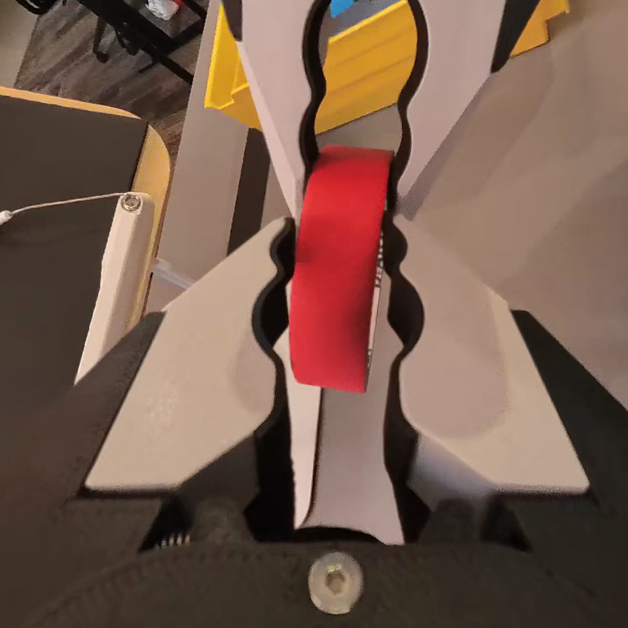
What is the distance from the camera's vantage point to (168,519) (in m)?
0.066

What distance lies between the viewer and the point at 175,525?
6.8cm

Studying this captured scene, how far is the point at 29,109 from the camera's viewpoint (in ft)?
1.004

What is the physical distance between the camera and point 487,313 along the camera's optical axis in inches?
3.60

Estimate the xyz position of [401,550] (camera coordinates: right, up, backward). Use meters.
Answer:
(0.010, -0.027, -0.055)

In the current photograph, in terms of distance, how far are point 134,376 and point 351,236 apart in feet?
0.249

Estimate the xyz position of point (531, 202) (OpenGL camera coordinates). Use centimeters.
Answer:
(15.2, 7.8, -30.1)

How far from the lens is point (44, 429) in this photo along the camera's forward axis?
7.5cm

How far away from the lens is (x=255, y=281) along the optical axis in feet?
0.339

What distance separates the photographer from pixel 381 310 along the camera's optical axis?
36.3 cm

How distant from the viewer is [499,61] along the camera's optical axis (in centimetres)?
11.5

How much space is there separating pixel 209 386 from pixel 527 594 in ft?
0.173

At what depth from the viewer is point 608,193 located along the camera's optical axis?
27.2cm

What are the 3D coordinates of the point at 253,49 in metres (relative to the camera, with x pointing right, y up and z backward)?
(-0.017, 0.076, -0.123)

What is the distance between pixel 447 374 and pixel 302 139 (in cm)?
9.1
